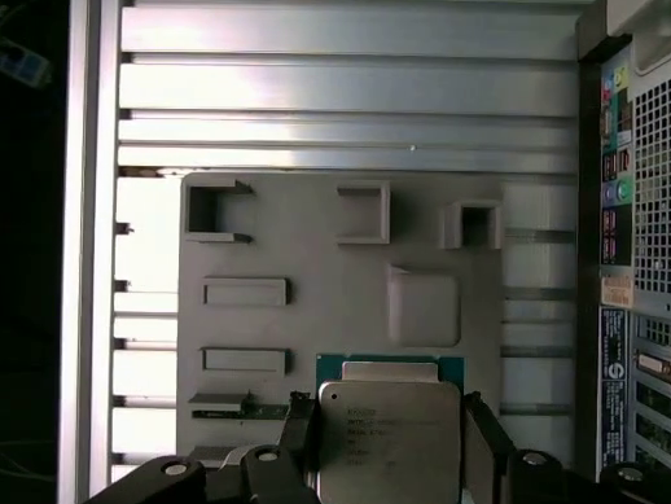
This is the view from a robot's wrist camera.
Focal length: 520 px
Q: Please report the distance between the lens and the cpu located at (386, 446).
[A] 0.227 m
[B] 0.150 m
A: B
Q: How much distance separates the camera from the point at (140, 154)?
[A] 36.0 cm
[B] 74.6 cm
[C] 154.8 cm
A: A
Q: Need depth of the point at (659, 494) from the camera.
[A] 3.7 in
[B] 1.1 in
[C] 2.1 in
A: A
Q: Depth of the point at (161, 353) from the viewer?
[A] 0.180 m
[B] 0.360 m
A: B
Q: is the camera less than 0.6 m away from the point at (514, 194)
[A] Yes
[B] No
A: A
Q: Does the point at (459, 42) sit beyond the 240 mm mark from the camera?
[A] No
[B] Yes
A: B
